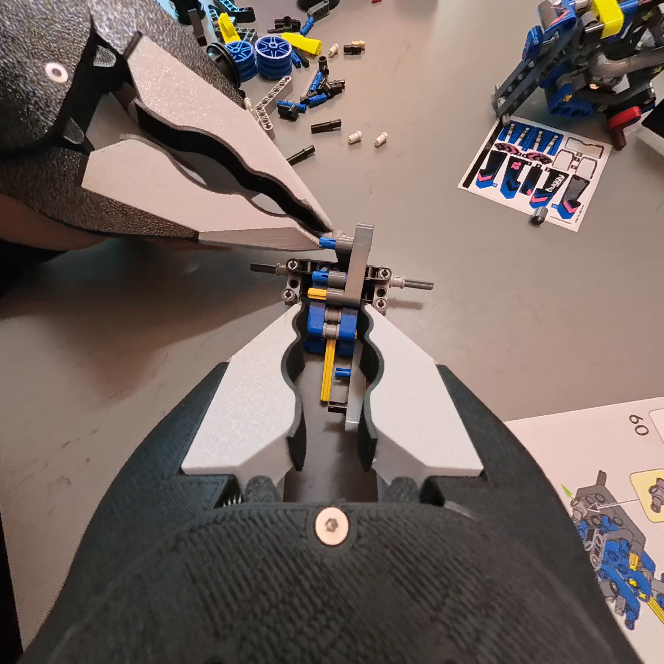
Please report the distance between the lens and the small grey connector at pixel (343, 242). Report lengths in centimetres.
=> It's 13.3 cm away.
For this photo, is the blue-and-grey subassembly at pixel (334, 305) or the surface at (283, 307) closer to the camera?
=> The blue-and-grey subassembly at pixel (334, 305) is closer to the camera.
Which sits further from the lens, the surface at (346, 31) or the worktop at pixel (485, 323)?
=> The surface at (346, 31) is further away.
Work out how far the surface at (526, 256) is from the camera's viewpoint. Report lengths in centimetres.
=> The camera is 17.3 cm from the surface at (526, 256).
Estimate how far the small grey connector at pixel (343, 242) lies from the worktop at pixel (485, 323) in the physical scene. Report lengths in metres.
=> My estimate is 0.095 m.
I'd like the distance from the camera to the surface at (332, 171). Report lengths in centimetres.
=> That's 20.6 cm.
